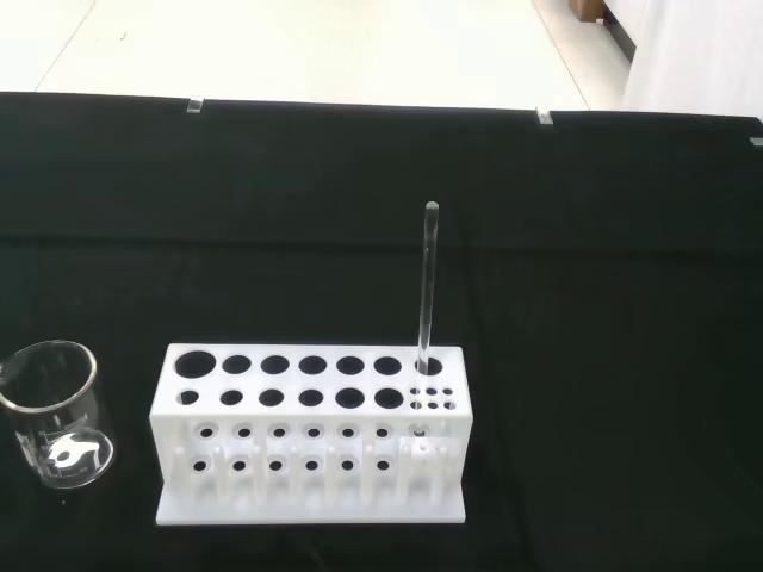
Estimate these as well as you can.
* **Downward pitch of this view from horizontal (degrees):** 41 deg
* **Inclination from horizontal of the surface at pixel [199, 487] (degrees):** 90 deg
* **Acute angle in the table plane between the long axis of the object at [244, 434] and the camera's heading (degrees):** 87 deg
